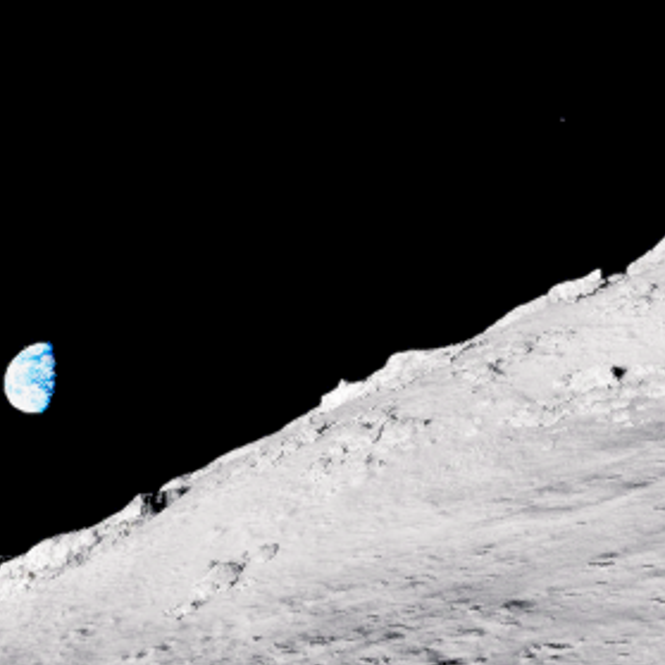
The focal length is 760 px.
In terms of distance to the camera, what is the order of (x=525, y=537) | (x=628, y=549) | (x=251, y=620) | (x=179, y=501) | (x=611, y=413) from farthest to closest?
(x=179, y=501)
(x=611, y=413)
(x=251, y=620)
(x=525, y=537)
(x=628, y=549)

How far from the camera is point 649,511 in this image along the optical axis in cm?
2248

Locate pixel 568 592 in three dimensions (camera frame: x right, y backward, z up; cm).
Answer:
(604, -1908, -655)

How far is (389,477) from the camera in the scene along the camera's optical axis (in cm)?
4002

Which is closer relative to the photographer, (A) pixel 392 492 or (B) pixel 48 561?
(A) pixel 392 492

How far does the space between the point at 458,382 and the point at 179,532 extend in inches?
770

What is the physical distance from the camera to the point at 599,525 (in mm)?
23272

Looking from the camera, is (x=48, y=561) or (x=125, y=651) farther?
(x=48, y=561)

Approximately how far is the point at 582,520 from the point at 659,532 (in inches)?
170

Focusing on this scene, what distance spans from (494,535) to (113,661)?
55.0ft

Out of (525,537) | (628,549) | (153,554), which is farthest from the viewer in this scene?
(153,554)

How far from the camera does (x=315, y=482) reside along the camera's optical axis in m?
44.4

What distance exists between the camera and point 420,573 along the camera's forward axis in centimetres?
2696

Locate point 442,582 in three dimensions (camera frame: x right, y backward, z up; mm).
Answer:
(3643, -24675, -7978)

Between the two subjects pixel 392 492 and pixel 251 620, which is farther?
pixel 392 492

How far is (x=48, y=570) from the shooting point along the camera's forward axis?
54194 mm

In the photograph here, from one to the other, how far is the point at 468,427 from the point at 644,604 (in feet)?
82.3

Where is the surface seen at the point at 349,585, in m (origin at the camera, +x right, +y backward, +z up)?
(0.83, -29.88, -9.59)

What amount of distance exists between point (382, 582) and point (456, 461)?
37.4 ft

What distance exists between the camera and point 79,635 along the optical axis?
1530 inches

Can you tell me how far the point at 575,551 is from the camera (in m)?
21.8

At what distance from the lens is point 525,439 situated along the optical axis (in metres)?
37.4

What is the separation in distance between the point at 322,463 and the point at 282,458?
6.49 m
